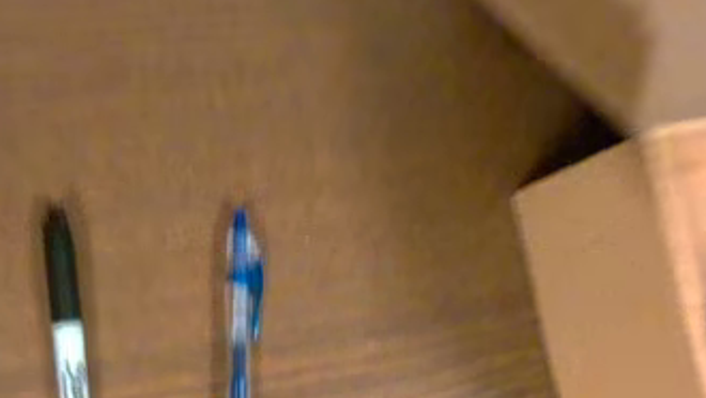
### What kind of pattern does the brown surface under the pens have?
It has a streaky, wood-like grain.

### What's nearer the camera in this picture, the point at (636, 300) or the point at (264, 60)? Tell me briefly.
Going with the point at (636, 300).

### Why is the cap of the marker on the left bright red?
The marker's cap isn't red; it is black.

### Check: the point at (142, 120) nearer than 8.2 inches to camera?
no

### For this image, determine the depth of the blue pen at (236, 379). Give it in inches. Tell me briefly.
It's about 11.2 inches away.

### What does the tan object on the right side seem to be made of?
Brown cardboard

